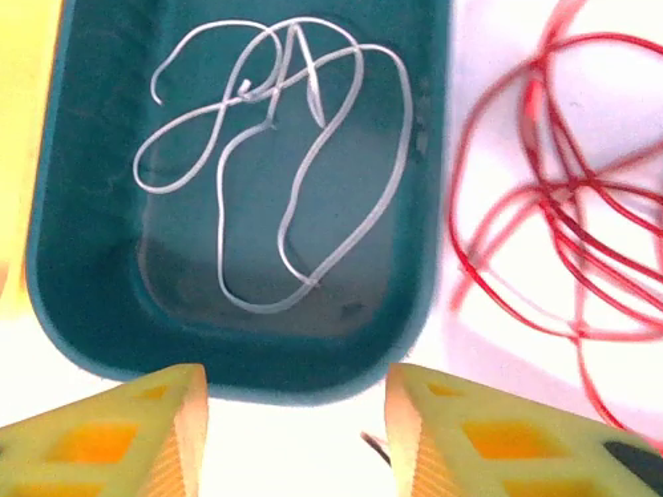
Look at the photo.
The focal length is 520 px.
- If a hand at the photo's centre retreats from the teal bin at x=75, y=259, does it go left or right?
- Right
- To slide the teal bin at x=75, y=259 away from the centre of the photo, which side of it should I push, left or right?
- Right
